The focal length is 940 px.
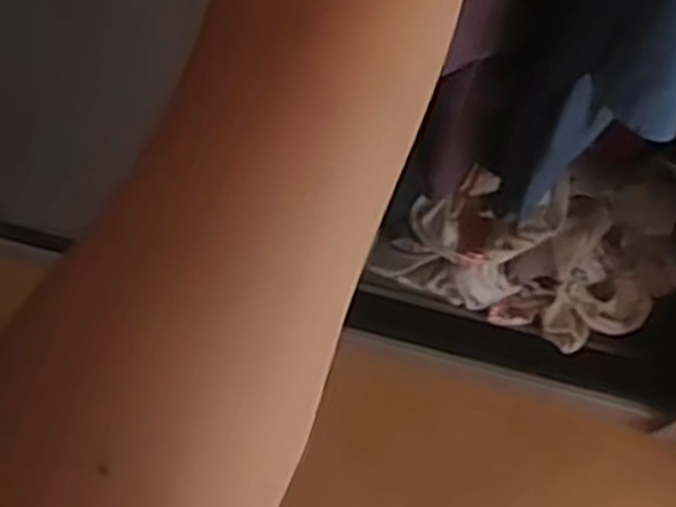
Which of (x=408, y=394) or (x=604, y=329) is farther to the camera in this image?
(x=408, y=394)

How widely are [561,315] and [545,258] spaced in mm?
122

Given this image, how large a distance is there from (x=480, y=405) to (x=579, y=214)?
36.9cm

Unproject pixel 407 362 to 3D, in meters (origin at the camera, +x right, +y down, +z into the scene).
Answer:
(0.106, 0.168, 1.443)

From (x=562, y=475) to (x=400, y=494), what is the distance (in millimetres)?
249

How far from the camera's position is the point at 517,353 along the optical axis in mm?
1452

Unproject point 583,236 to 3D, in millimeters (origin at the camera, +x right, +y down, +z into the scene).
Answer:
(313, -21, 1204)

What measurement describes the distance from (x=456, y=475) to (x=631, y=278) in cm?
42.4

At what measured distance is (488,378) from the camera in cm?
145.5

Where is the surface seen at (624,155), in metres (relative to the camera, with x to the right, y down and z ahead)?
(0.374, -0.127, 1.233)

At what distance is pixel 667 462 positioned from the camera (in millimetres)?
1412

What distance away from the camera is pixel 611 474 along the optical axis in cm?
143.2

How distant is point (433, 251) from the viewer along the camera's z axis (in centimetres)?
127.1

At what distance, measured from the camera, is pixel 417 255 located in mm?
1300

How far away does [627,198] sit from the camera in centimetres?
125.6

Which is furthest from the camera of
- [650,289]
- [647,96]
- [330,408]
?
[330,408]

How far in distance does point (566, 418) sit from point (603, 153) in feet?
1.44

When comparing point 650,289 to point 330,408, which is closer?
point 650,289

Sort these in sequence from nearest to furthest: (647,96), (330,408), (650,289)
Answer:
(647,96), (650,289), (330,408)

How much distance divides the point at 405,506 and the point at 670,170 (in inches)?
24.81

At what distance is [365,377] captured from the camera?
1431 millimetres

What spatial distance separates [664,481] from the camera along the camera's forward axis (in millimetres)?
1411

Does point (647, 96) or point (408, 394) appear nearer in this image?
point (647, 96)
